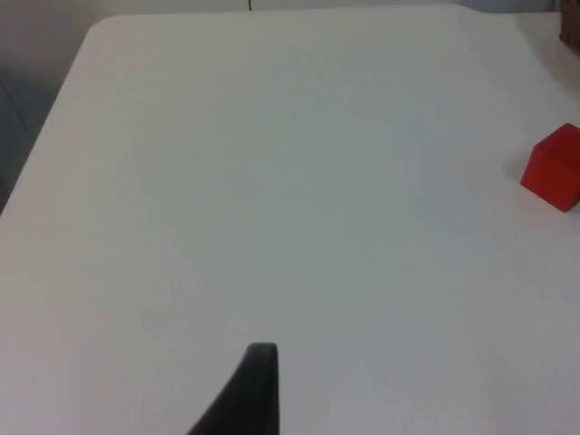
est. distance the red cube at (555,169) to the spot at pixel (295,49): 35.4cm.
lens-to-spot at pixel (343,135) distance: 59.1cm.
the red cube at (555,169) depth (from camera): 48.7cm.
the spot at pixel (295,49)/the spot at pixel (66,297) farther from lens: The spot at pixel (295,49).
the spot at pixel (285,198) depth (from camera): 53.6cm.
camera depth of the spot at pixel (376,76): 65.5cm.
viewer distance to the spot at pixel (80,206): 54.4cm.
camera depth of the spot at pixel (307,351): 43.1cm.
